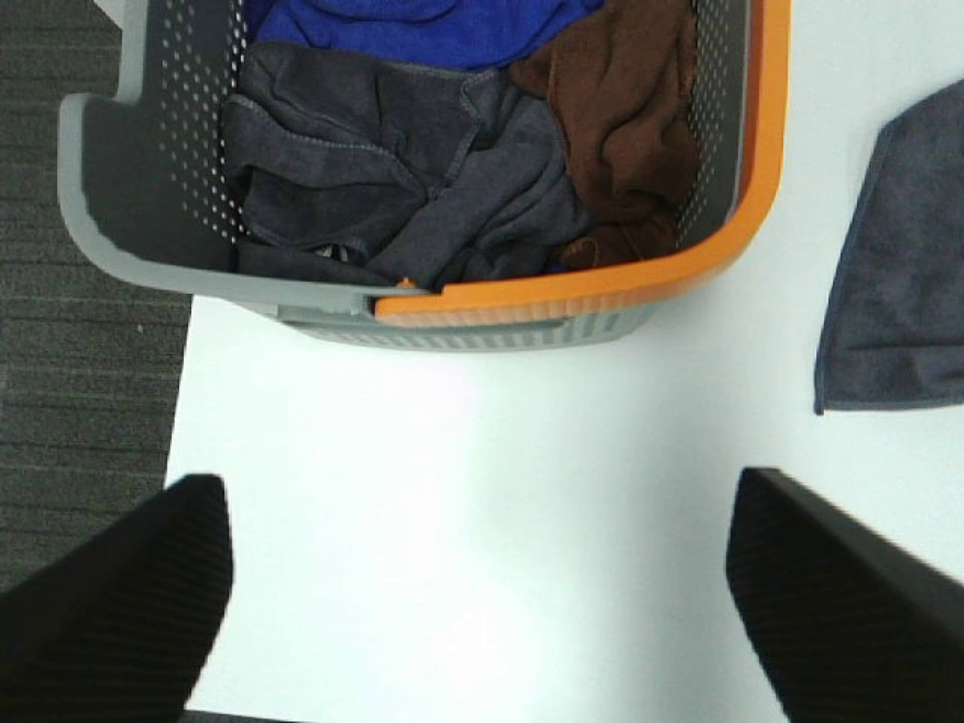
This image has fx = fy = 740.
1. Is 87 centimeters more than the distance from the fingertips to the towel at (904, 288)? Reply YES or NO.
YES
